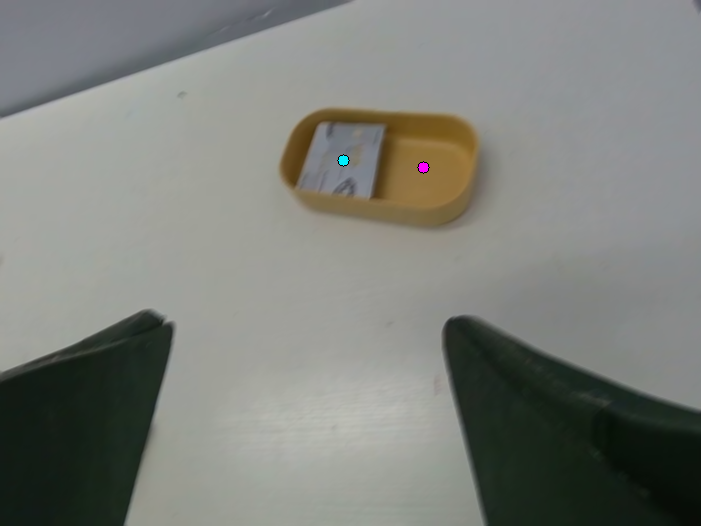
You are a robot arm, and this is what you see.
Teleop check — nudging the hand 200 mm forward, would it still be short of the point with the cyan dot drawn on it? yes
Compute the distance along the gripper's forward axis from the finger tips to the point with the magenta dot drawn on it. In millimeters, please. 296
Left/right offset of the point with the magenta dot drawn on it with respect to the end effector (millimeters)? right 111
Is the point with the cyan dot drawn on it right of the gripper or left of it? right
